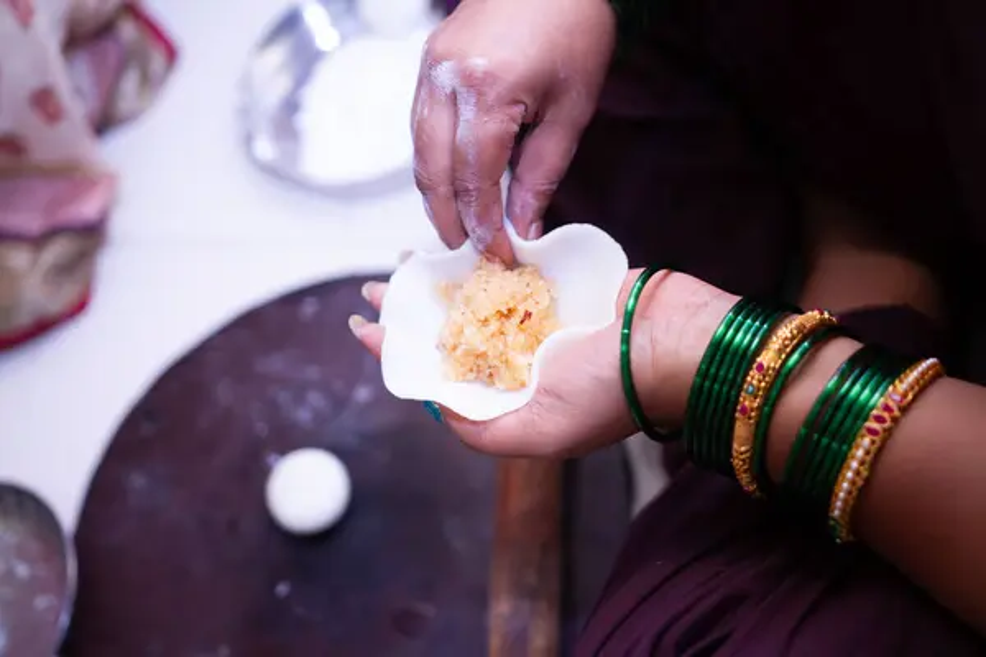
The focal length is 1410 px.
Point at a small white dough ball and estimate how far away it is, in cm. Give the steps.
Location: (308, 491)
Endpoints: (280, 526), (334, 455)
Size in pixels = √((334 - 280)² + (526 - 455)²) = 89 px
True size ≈ 4.1 cm
Depth = focal length · true size / size in pixels = 1410 · 4.1 / 89 = 65.0 cm
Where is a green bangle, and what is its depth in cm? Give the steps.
Location: (725, 383)
Endpoints: (697, 465), (751, 301)
Size in pixels = √((751 - 697)² + (465 - 301)²) = 173 px
True size ≈ 5.7 cm
Depth = focal length · true size / size in pixels = 1410 · 5.7 / 173 = 46.5 cm
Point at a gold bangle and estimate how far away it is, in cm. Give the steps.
Location: (875, 442)
Endpoints: (829, 526), (927, 358)
Size in pixels = √((927 - 829)² + (526 - 358)²) = 194 px
True size ≈ 6.1 cm
Depth = focal length · true size / size in pixels = 1410 · 6.1 / 194 = 44.3 cm
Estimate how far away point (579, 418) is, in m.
0.498
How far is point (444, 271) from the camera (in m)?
0.552
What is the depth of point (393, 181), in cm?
78.0
